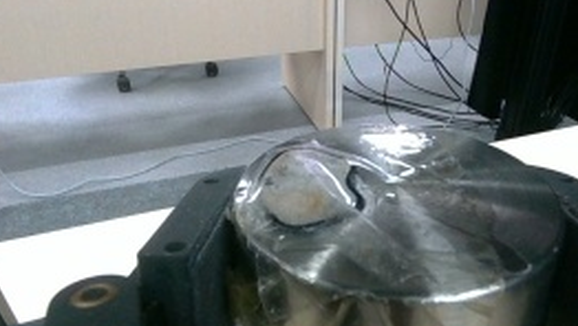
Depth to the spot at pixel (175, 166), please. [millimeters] I'd estimate 1568 mm.
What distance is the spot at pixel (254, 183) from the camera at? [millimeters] I'd estimate 90 mm.
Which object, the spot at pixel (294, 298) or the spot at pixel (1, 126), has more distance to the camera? The more distant is the spot at pixel (1, 126).
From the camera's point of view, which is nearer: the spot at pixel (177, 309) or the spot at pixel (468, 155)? Looks like the spot at pixel (177, 309).
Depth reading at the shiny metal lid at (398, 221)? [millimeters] Depth: 77 mm.
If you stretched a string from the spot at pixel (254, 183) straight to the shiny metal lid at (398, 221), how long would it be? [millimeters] ~28 mm
